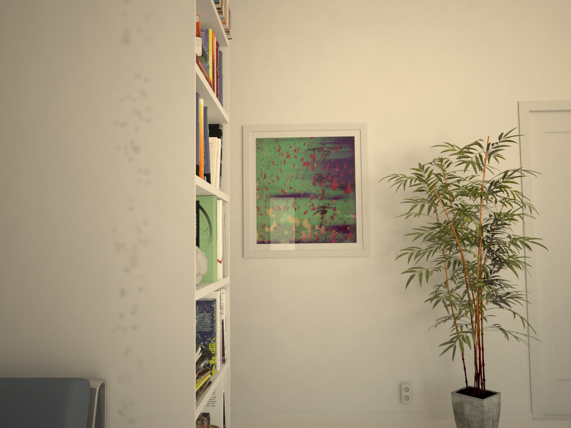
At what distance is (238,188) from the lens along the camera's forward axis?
3.27 meters

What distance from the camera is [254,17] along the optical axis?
11.0ft

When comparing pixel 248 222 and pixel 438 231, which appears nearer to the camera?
pixel 438 231

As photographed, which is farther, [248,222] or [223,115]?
[248,222]

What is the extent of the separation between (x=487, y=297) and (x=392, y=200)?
0.89 metres

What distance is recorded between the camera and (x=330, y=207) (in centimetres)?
322

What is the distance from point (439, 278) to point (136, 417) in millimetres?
2238

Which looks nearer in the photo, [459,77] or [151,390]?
[151,390]

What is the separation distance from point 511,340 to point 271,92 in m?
2.23

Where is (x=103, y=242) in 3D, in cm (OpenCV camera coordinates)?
(-56, 10, 151)

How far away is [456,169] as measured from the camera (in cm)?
323

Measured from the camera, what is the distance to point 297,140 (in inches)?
128

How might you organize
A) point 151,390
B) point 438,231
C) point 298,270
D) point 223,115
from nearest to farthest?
point 151,390 < point 223,115 < point 438,231 < point 298,270

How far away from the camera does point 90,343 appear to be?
4.89 ft

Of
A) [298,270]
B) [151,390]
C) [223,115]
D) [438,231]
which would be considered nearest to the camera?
[151,390]

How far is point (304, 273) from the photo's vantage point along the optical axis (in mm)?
3215

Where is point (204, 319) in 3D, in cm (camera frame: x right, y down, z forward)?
(-31, 42, 190)

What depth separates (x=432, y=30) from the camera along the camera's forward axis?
329 centimetres

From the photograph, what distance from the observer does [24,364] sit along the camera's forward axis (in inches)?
58.8

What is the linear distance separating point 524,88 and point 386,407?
2.25 meters

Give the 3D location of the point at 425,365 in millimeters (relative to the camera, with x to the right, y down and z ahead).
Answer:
(893, 988, 3150)

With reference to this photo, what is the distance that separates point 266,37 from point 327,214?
126cm

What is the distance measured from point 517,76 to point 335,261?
171cm
